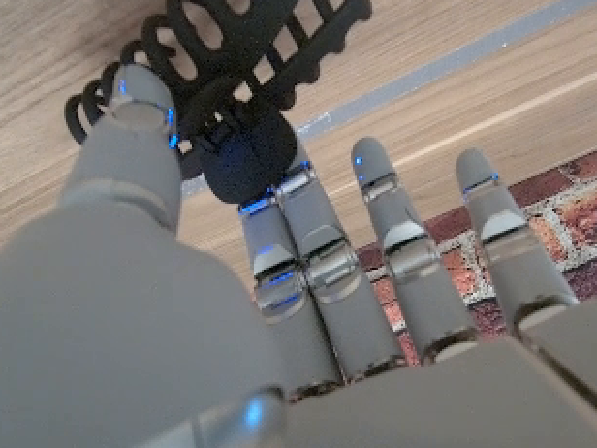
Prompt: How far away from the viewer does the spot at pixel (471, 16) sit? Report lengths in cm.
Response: About 25.2 cm from the camera.

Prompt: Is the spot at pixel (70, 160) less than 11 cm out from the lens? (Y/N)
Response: N

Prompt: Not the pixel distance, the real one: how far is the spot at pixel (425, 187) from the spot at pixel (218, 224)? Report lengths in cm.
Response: Close to 20.8 cm.

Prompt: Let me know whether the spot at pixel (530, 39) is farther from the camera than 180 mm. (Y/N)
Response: Y

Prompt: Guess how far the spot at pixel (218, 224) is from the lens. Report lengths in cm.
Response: About 37.7 cm.

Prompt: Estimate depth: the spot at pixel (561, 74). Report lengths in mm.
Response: The camera is 331 mm from the spot at pixel (561, 74).

